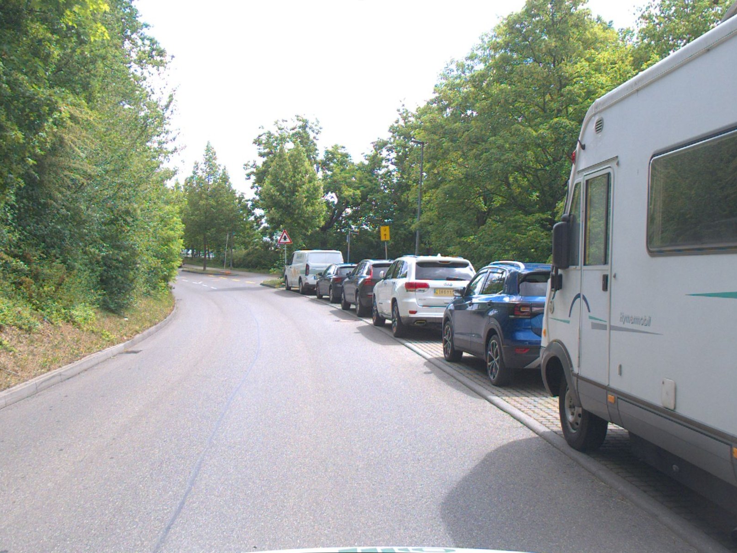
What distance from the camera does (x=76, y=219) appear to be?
15139 mm

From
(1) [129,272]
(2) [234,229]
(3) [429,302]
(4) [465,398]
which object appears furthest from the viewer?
(2) [234,229]

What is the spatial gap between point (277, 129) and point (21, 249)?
47.4 metres

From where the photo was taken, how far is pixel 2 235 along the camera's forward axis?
12.1 m

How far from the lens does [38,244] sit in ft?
45.1

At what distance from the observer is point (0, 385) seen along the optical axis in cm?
880

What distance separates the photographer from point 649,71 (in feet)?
16.6

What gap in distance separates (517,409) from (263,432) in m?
2.76

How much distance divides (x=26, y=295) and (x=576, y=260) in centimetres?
1049

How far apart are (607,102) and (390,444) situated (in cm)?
333

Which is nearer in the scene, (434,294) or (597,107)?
(597,107)

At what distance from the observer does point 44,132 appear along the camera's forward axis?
34.2ft

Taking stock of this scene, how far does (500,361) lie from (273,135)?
52.7 metres

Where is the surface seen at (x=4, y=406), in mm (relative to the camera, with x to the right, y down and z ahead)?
(-4099, 1394, 8327)

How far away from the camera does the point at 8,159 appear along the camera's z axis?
10272 mm

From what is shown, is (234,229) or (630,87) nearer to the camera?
(630,87)

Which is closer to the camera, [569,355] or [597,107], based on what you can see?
[597,107]

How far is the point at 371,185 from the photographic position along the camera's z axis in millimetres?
58783

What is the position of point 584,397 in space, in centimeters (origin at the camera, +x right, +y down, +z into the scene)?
(170, 91, 588)

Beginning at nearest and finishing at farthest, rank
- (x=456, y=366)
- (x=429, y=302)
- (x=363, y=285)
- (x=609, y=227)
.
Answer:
(x=609, y=227) < (x=456, y=366) < (x=429, y=302) < (x=363, y=285)

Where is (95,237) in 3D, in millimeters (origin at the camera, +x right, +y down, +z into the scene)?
(-6046, -834, 16354)

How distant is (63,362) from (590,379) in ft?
27.2

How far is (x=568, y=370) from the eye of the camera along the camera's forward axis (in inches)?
268
